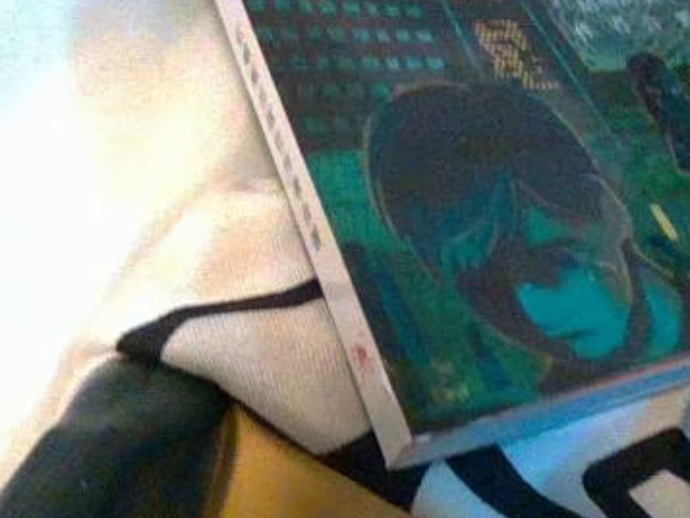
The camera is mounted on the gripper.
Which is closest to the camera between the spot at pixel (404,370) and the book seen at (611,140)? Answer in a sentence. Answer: The spot at pixel (404,370) is closer.
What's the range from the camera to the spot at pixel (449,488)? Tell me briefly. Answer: 3.4 in.
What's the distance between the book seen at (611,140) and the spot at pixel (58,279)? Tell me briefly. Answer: Roughly 2.9 in.
